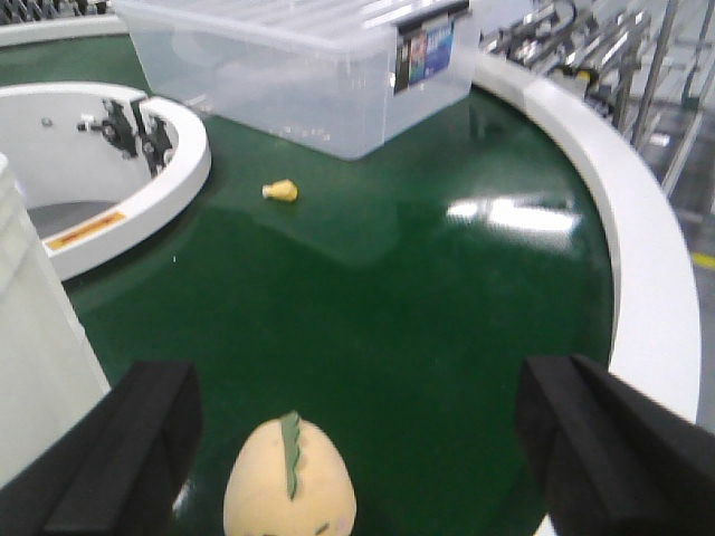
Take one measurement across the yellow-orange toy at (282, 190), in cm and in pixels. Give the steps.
Actual size ≈ 4.8 cm
Opposite edges: (261, 190), (297, 190)
Size in pixels = 297 - 261 = 36 px
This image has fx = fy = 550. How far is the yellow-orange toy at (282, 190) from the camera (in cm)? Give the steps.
Distance = focal length · actual size / size in pixels = 550 · 4.8 / 36 = 73.3 cm
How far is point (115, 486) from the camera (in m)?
0.080
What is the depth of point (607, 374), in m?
0.105
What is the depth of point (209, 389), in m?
0.463
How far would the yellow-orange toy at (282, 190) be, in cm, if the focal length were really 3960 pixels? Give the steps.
Distance = focal length · actual size / size in pixels = 3960 · 4.8 / 36 = 528.0 cm
